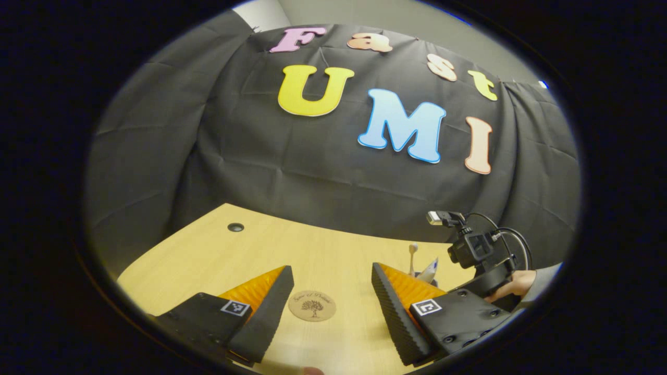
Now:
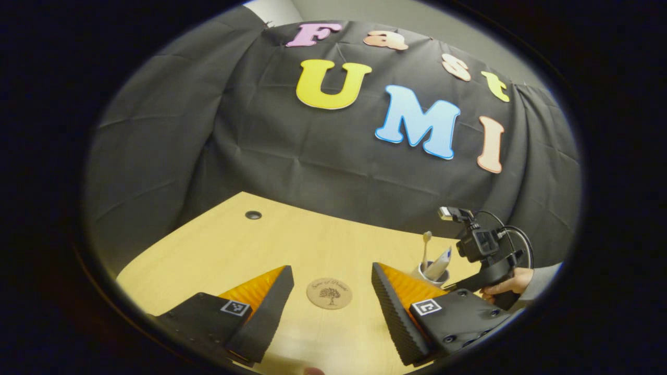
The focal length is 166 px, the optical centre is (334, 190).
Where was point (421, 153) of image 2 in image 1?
[406, 158]
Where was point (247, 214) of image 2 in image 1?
[230, 226]
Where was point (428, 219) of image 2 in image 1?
[415, 226]
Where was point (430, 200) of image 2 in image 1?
[417, 206]
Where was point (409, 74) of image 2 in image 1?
[392, 77]
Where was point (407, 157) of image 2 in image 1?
[392, 163]
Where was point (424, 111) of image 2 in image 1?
[408, 114]
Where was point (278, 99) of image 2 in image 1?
[260, 107]
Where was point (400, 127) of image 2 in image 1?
[384, 132]
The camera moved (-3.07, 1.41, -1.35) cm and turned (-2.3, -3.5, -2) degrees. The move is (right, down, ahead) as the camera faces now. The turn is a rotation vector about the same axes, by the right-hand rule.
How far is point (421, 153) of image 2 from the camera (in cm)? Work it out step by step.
Same point in image 1: (406, 158)
Lens distortion: too large to triangulate
Estimated depth ≈ 75.1 cm
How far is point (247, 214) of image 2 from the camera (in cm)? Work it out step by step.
Same point in image 1: (230, 226)
Lens distortion: too large to triangulate
Estimated depth ≈ 55.9 cm
